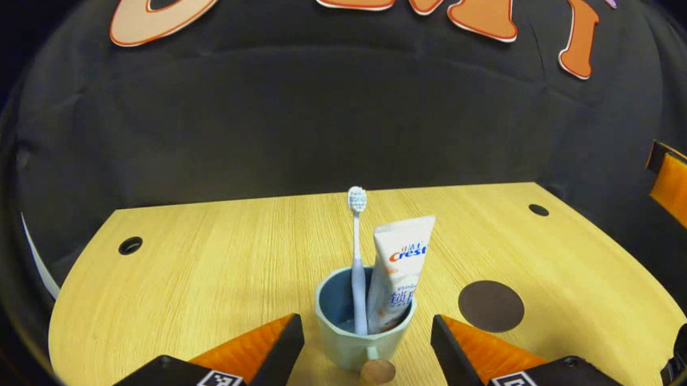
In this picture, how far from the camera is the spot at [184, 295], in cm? It's 27.7 cm away.
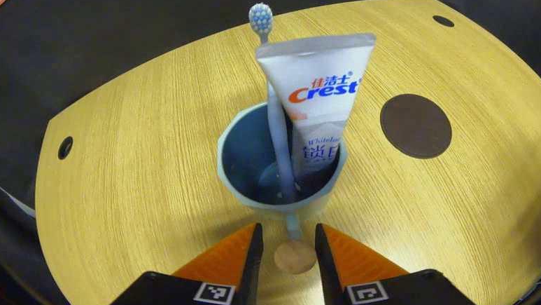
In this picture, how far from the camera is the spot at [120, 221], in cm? It's 26.7 cm away.
